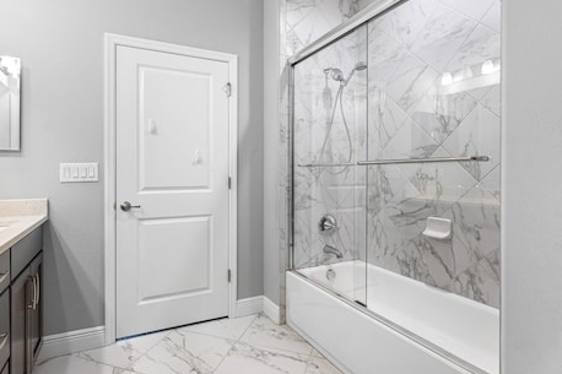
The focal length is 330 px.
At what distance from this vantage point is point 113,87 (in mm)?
1990

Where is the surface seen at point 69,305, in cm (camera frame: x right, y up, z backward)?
(-131, -73, -194)

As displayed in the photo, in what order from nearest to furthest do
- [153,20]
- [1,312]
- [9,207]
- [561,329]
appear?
[561,329], [1,312], [9,207], [153,20]

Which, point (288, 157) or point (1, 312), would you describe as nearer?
point (1, 312)

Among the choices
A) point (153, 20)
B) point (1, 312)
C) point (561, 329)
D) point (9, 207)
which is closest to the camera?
point (561, 329)

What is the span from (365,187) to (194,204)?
3.95 feet

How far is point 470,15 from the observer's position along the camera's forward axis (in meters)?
1.94

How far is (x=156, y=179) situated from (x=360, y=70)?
4.94 ft

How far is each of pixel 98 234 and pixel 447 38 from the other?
2.50 meters

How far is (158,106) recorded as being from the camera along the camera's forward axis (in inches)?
84.7

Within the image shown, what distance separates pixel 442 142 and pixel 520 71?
132 centimetres

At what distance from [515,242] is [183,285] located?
6.65 ft

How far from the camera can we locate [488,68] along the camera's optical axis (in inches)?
74.0

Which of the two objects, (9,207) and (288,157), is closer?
(9,207)

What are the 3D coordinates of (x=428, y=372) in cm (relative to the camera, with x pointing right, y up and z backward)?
(58, -73, -137)

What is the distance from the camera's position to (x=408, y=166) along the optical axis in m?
2.27

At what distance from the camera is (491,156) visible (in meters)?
1.85

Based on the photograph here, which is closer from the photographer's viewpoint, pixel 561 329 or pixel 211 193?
pixel 561 329

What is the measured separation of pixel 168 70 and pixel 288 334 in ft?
6.55

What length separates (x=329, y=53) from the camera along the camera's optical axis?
2.15 metres

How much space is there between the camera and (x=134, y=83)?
2061mm

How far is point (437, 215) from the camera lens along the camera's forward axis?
2.15 meters

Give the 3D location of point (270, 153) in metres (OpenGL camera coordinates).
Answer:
(-0.09, 0.26, -2.49)
